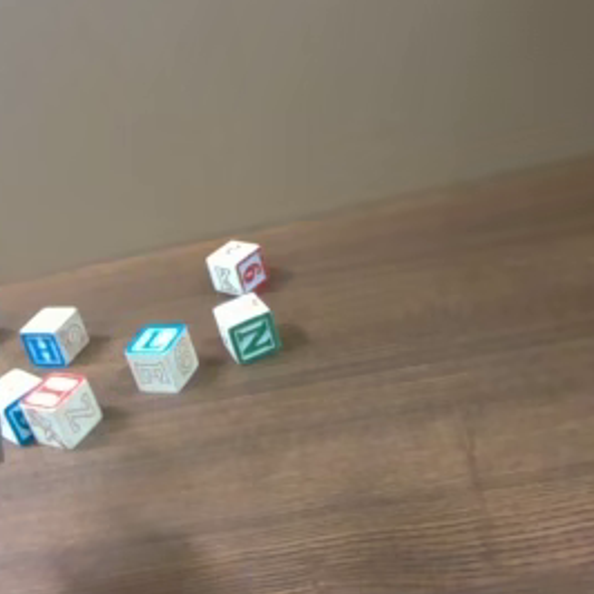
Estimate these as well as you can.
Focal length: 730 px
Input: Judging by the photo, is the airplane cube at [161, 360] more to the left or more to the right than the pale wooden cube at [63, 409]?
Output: right
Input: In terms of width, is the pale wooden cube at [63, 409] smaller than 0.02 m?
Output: no
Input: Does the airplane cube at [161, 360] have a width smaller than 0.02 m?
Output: no
